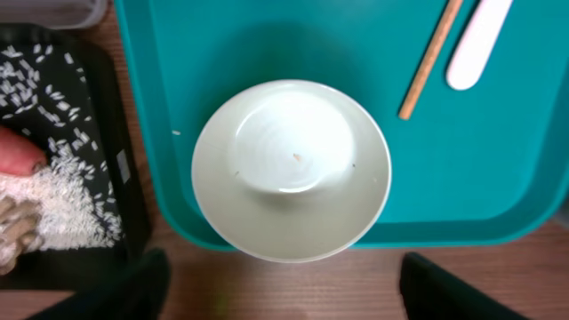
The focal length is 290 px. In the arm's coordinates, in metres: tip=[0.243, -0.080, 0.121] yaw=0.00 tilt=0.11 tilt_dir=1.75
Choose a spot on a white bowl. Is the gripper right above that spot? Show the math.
White bowl: pixel (291, 164)
Spot straight below the gripper: (287, 149)
Error right in the picture ≈ 0.002 m
Error up in the picture ≈ -0.012 m
Picture right, in the arm's axes = (cos(yaw), sin(yaw)) = (cos(0.00), sin(0.00)) = (1.000, 0.000)
Picture up, in the arm's axes = (-sin(yaw), cos(yaw)) = (0.000, 1.000)
Move = error right · picture right + error up · picture up = 0.002 · (1.000, 0.000) + (-0.012) · (0.000, 1.000) = (0.002, -0.012) m
Goal = tip + move = (0.243, -0.080) + (0.002, -0.012) = (0.245, -0.092) m
Distance to move = √(0.002² + (-0.012)²) = 0.012 m
Lined up (within 0.02 m)? 0.012 < 0.02, so yes
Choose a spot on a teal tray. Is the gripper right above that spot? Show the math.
Teal tray: pixel (478, 147)
Spot straight below the gripper: (287, 149)
Error right in the picture ≈ 0.140 m
Error up in the picture ≈ 0.003 m
Picture right, in the arm's axes = (cos(yaw), sin(yaw)) = (cos(0.00), sin(0.00)) = (1.000, 0.000)
Picture up, in the arm's axes = (-sin(yaw), cos(yaw)) = (0.000, 1.000)
Move = error right · picture right + error up · picture up = 0.140 · (1.000, 0.000) + 0.003 · (0.000, 1.000) = (0.140, 0.003) m
Goal = tip + move = (0.243, -0.080) + (0.140, 0.003) = (0.383, -0.077) m
Distance to move = √(0.140² + 0.003²) = 0.140 m
Lined up (within 0.02 m)? 0.140 ≥ 0.02, so no
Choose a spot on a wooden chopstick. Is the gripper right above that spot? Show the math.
Wooden chopstick: pixel (443, 27)
Spot straight below the gripper: (287, 149)
Error right in the picture ≈ 0.095 m
Error up in the picture ≈ 0.083 m
Picture right, in the arm's axes = (cos(yaw), sin(yaw)) = (cos(0.00), sin(0.00)) = (1.000, 0.000)
Picture up, in the arm's axes = (-sin(yaw), cos(yaw)) = (0.000, 1.000)
Move = error right · picture right + error up · picture up = 0.095 · (1.000, 0.000) + 0.083 · (0.000, 1.000) = (0.095, 0.083) m
Goal = tip + move = (0.243, -0.080) + (0.095, 0.083) = (0.338, 0.003) m
Distance to move = √(0.095² + 0.083²) = 0.126 m
Lined up (within 0.02 m)? 0.126 ≥ 0.02, so no
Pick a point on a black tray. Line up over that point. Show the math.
Black tray: pixel (69, 269)
Spot straight below the gripper: (287, 149)
Error right in the picture ≈ -0.186 m
Error up in the picture ≈ -0.109 m
Picture right, in the arm's axes = (cos(yaw), sin(yaw)) = (cos(0.00), sin(0.00)) = (1.000, 0.000)
Picture up, in the arm's axes = (-sin(yaw), cos(yaw)) = (0.000, 1.000)
Move = error right · picture right + error up · picture up = -0.186 · (1.000, 0.000) + (-0.109) · (0.000, 1.000) = (-0.186, -0.109) m
Goal = tip + move = (0.243, -0.080) + (-0.186, -0.109) = (0.057, -0.189) m
Distance to move = √((-0.186)² + (-0.109)²) = 0.216 m
Lined up already (within 0.02 m)? 0.216 ≥ 0.02, so no
